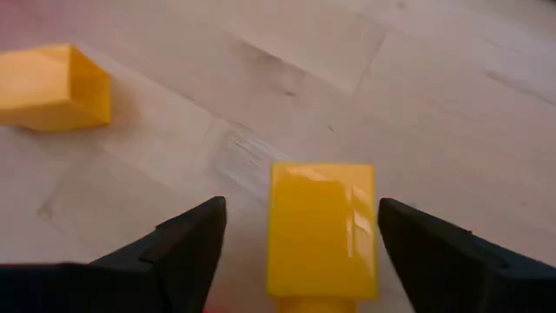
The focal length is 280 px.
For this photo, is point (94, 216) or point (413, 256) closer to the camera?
point (413, 256)

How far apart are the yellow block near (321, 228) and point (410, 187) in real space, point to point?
8 centimeters

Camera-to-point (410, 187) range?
15 centimeters

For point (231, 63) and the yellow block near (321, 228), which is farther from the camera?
point (231, 63)

